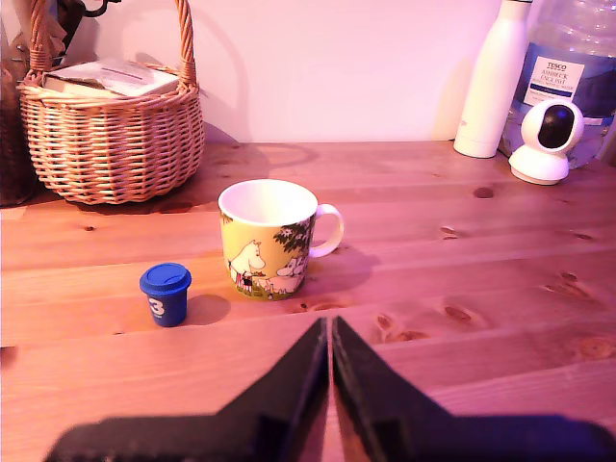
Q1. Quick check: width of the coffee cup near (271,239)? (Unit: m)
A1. To grasp the coffee cup near (271,239), the gripper must open about 0.109 m.

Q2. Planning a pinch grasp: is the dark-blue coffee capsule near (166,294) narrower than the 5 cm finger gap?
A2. yep

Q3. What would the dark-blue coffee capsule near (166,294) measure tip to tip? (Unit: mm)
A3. In real life, the dark-blue coffee capsule near (166,294) is about 49 mm long.

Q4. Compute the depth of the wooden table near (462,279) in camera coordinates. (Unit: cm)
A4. The wooden table near (462,279) is at a depth of 42.1 cm.

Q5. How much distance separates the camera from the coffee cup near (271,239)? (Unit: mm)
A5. Seen from the camera, the coffee cup near (271,239) lies at a depth of 335 mm.

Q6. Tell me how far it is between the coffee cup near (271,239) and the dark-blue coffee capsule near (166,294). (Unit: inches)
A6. As the crow flies, the coffee cup near (271,239) to the dark-blue coffee capsule near (166,294) is 3.4 in.

